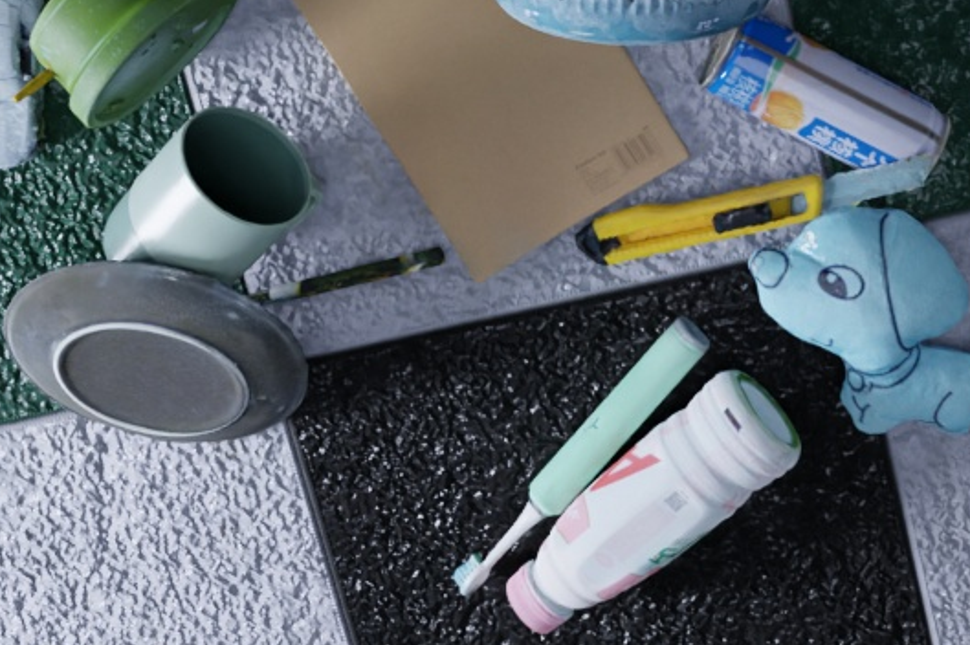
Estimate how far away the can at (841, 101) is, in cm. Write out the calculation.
Edges: (715, 44), (936, 157)
Actual span ≈ 14.0 cm
Span in the image = √((936 - 715)² + (157 - 44)²) = 248 px
Focal length ≈ 1680 px
Distance from the camera = focal length × actual span / span in the image = 1680 × 14.0 / 248 = 94.8 cm
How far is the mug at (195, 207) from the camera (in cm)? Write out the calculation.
Edges: (113, 260), (260, 115)
Actual span ≈ 11.9 cm
Span in the image = √((260 - 113)² + (260 - 115)²) = 206 px
Distance from the camera = focal length × actual span / span in the image = 1680 × 11.9 / 206 = 97.0 cm
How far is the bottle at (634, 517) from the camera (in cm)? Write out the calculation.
Edges: (520, 620), (775, 401)
Actual span ≈ 20.0 cm
Span in the image = √((775 - 520)² + (620 - 401)²) = 336 px
Distance from the camera = focal length × actual span / span in the image = 1680 × 20.0 / 336 = 100.0 cm
